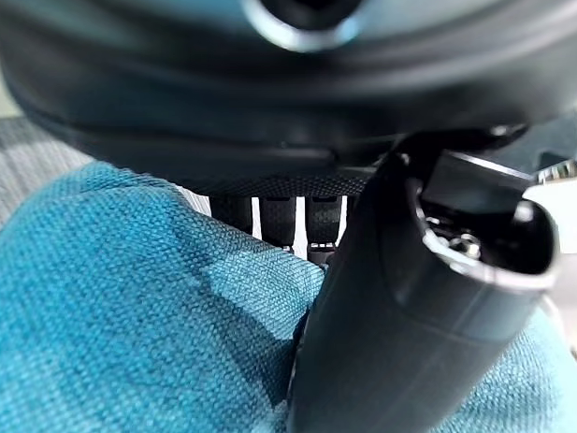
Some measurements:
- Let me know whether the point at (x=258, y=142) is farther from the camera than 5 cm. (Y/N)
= Y
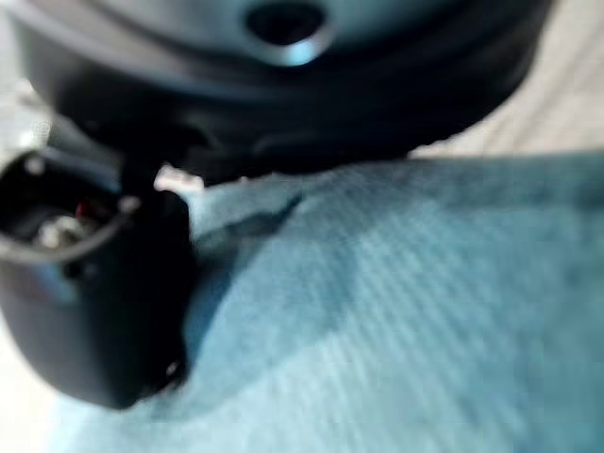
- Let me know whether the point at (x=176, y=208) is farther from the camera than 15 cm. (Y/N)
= N
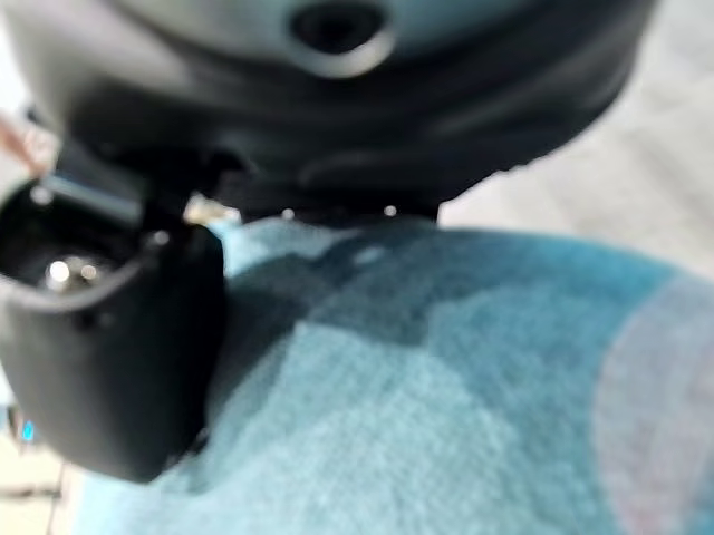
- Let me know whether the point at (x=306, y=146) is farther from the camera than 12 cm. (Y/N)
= N
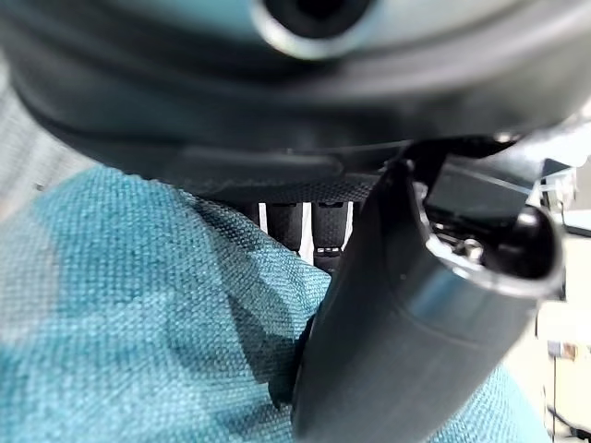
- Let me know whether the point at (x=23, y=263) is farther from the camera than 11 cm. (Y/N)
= N
